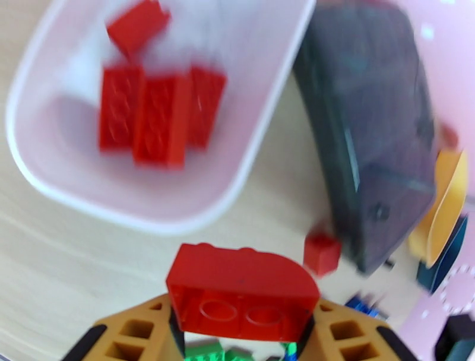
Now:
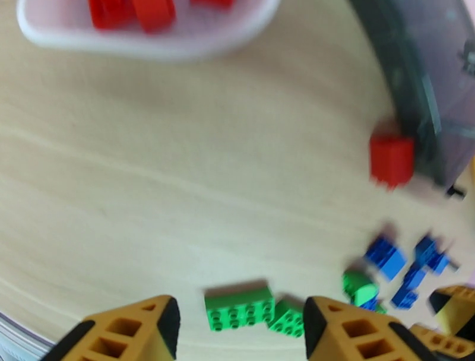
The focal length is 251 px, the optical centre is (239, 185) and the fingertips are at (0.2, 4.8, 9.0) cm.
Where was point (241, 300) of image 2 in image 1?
[199, 352]
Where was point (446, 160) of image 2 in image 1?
[368, 254]
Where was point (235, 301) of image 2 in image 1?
[195, 352]
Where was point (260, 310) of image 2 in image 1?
[214, 358]
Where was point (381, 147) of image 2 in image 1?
[313, 249]
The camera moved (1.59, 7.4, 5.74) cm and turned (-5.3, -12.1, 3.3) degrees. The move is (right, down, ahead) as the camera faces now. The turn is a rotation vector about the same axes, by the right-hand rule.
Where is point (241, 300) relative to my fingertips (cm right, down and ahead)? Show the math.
Same point in image 1: (199, 352)
Lens distortion: too large to triangulate
Depth ≈ 21.0 cm
Right of the camera ≈ 0.2 cm
Down from the camera ≈ 10.5 cm
Offset = (right, down, depth) - fingertips = (0.2, 10.5, 21.0) - (0.2, 4.8, 9.0) = (0.0, 5.7, 12.0) cm
Between the fingers? no
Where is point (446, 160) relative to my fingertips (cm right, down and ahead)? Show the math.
Same point in image 1: (368, 254)
Lens distortion: too large to triangulate
Depth ≈ 16.3 cm
Right of the camera ≈ 18.9 cm
Down from the camera ≈ -2.3 cm
Offset = (right, down, depth) - fingertips = (18.9, -2.3, 16.3) - (0.2, 4.8, 9.0) = (18.7, -7.1, 7.3) cm
Between the fingers? no
